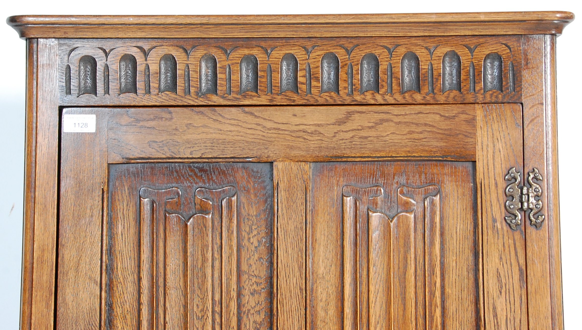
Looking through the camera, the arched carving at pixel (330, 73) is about 93.9 centimetres away.
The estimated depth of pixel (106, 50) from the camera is 93.4 centimetres.
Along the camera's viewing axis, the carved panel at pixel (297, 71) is 94.0 centimetres out.
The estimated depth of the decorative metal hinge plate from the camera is 92.9 centimetres.
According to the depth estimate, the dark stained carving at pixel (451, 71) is 93.8 centimetres from the camera.
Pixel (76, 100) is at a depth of 93.2 centimetres.
